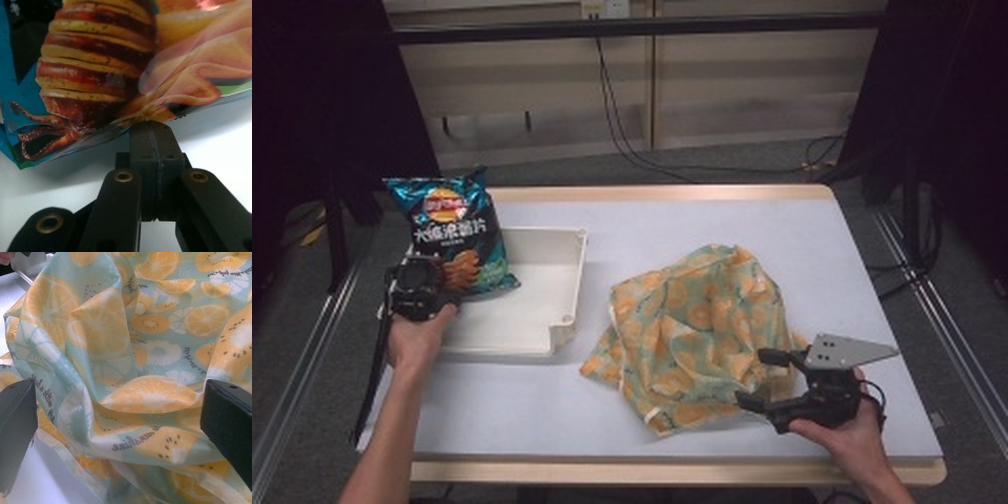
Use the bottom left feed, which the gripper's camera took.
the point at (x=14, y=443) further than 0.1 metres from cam No.
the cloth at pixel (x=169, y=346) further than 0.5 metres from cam No.
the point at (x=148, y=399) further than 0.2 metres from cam No.
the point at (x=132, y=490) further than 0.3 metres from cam No.
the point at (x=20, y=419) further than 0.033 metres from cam Yes.
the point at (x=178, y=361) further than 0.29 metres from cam No.
